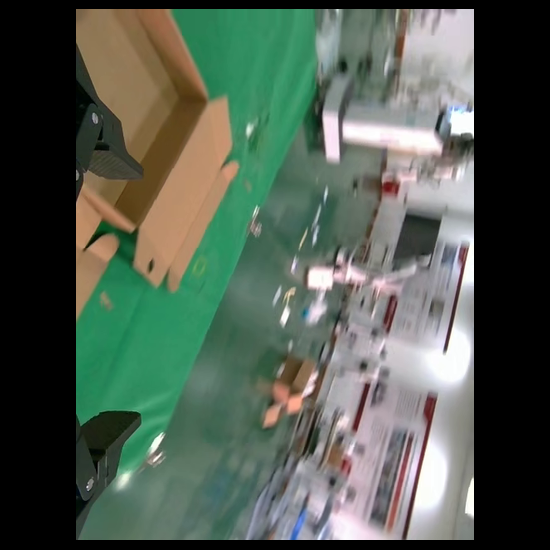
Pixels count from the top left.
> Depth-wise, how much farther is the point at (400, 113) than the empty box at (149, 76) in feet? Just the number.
8.0
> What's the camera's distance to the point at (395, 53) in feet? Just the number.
17.0
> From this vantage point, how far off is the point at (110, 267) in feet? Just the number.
1.5
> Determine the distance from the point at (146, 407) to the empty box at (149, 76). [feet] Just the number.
1.8
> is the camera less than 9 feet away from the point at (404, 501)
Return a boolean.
False
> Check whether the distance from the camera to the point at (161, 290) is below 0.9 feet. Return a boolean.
False
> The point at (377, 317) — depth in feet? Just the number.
20.7
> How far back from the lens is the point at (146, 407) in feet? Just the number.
2.0
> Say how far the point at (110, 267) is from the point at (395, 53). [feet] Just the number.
20.8
